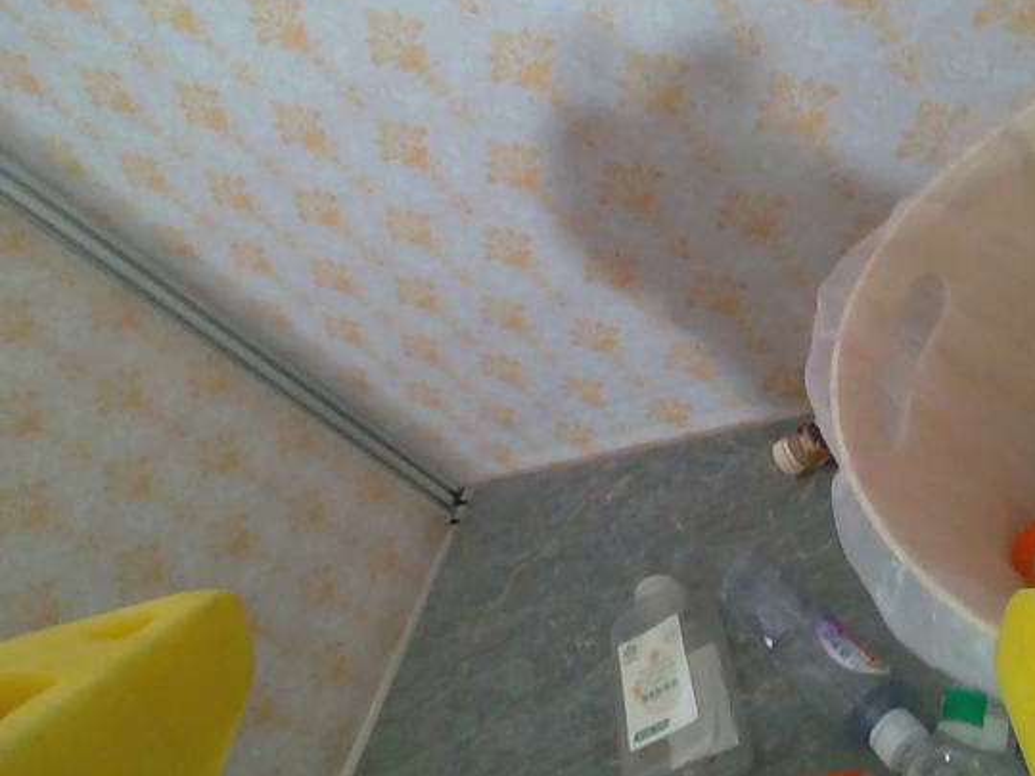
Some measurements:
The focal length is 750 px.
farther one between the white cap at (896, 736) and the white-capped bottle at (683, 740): white-capped bottle
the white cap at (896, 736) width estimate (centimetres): 3.1
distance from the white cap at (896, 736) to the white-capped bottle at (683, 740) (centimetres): 14.6
